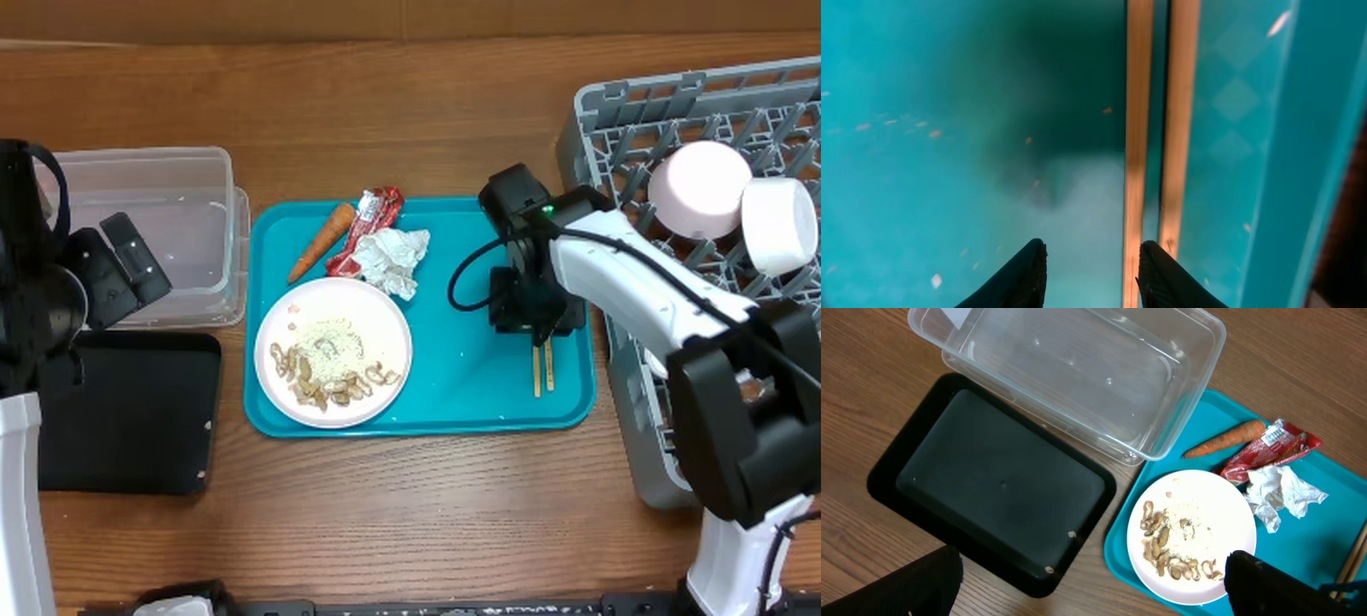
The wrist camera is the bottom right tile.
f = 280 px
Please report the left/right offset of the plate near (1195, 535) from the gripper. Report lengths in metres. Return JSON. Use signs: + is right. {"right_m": 0.144}
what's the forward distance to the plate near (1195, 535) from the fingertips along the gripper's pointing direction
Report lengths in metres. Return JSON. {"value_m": 0.238}
